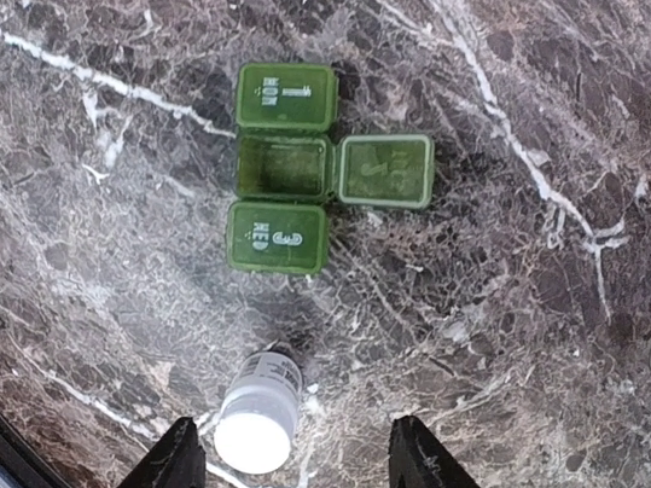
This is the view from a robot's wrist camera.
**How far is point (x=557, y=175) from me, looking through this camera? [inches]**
I'd say 7.4 inches.

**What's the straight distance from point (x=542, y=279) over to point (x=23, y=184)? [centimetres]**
I get 28.5 centimetres.

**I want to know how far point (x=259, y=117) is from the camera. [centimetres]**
Estimated at 16.1 centimetres.

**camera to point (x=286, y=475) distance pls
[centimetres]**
20.4 centimetres or so.

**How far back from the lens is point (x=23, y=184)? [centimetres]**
Depth: 18.6 centimetres.

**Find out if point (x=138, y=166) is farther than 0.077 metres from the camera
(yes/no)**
yes

